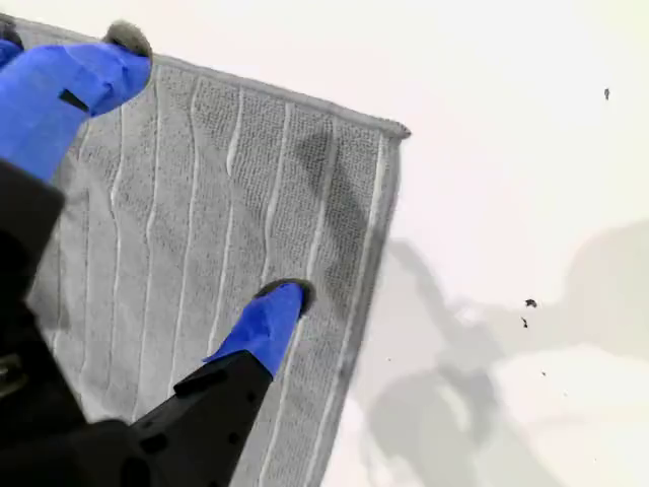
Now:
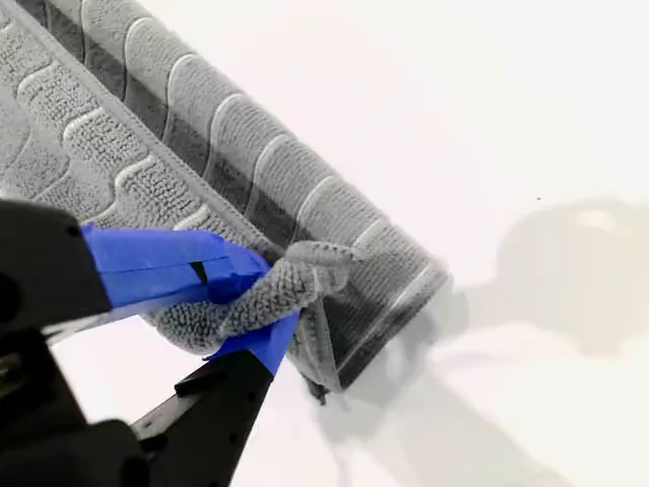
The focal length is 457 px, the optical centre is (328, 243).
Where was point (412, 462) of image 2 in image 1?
out of view
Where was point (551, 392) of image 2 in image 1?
out of view
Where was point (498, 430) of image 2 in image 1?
out of view
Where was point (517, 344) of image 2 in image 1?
out of view
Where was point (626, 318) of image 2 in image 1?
out of view
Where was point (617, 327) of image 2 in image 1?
out of view
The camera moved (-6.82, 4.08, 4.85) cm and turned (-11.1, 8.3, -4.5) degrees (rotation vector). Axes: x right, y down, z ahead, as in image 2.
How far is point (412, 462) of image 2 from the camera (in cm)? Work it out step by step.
Same point in image 1: out of view, so can't triangulate
Depth by eye ≈ 20.2 cm
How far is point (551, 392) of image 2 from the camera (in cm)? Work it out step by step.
Same point in image 1: out of view, so can't triangulate
Depth by eye ≈ 18.2 cm
